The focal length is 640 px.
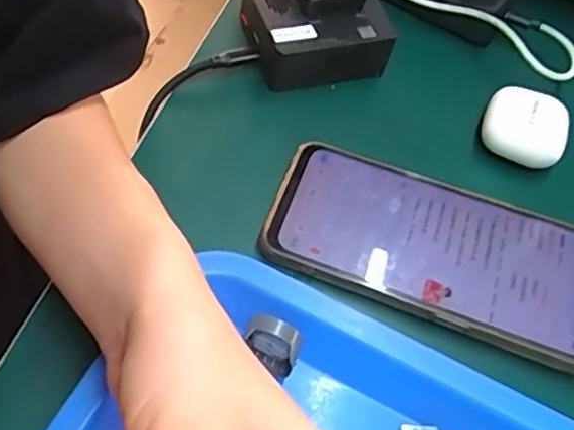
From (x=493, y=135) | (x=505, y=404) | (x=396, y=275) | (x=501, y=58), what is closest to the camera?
(x=505, y=404)

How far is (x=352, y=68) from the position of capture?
393 millimetres

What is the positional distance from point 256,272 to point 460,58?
0.232m

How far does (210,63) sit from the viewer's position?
0.378 metres

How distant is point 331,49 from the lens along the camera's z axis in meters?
0.372

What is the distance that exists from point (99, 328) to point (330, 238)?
13.1 centimetres

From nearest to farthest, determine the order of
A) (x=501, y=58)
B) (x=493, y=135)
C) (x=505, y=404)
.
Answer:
(x=505, y=404) < (x=493, y=135) < (x=501, y=58)

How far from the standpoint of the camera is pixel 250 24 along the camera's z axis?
395mm

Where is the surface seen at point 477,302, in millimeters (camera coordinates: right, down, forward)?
(89, 41, 316)

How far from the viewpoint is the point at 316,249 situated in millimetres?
318

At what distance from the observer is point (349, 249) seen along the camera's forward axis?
12.58 inches

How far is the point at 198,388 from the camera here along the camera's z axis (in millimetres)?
186

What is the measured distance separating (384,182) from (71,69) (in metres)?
0.172

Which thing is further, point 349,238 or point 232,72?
point 232,72

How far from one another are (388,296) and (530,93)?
0.163 metres

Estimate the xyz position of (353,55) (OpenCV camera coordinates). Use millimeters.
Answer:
(40, -96, 386)

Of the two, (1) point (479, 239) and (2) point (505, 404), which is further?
(1) point (479, 239)

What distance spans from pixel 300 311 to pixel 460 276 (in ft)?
0.300

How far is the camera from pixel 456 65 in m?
0.429

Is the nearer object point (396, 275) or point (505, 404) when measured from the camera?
point (505, 404)

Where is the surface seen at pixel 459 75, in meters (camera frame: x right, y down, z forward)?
(0.112, -0.092, 0.425)

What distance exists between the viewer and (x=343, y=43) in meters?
0.375

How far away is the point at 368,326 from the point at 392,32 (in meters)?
0.189
